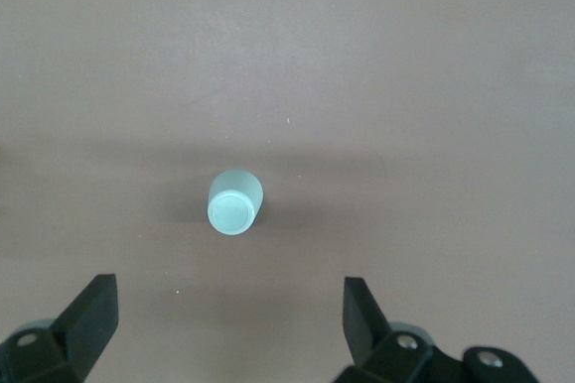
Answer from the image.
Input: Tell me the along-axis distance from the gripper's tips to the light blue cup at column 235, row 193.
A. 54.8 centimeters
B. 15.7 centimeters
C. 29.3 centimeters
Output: C
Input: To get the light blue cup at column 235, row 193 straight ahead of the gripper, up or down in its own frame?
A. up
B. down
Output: B
